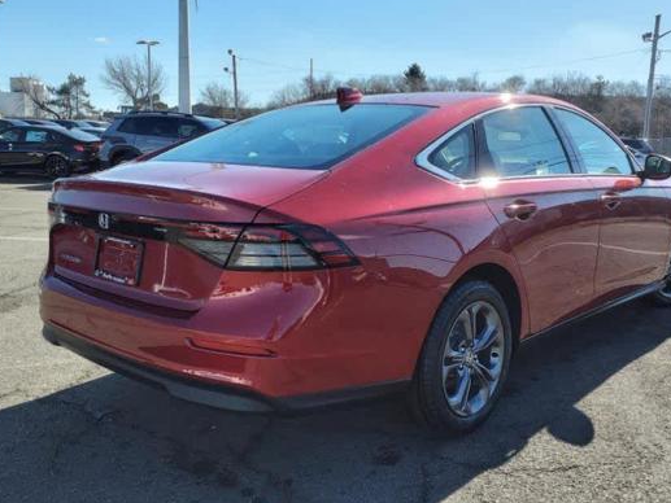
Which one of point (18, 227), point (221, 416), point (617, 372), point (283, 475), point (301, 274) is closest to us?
point (301, 274)

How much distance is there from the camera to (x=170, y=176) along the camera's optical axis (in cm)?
279

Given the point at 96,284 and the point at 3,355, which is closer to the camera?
the point at 96,284

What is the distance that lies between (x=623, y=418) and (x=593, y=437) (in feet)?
1.07

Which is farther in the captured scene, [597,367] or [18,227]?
[18,227]

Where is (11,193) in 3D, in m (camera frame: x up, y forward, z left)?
(1.24, 14.17, 6.93)

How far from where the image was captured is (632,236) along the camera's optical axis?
14.0 feet

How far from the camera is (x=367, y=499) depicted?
2.64m

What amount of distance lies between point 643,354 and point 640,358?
90 mm

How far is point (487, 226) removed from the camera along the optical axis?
2.99 metres

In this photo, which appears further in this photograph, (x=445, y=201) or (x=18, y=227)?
(x=18, y=227)

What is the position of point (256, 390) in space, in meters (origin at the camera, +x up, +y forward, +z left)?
(-0.50, 2.35, 0.29)

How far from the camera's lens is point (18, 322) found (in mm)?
4866

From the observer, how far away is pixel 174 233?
2480 mm

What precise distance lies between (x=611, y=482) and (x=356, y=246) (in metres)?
1.53

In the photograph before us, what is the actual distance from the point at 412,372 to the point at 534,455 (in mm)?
758

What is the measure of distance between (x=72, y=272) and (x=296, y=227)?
1.26 m

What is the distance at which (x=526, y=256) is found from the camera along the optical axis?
3252 mm

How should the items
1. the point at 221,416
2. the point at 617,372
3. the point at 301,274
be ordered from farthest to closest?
the point at 617,372, the point at 221,416, the point at 301,274

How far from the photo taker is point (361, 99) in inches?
150

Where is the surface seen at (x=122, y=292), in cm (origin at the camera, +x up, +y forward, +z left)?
(-17, 269, 87)

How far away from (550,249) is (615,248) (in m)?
0.89

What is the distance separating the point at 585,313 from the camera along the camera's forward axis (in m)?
3.94
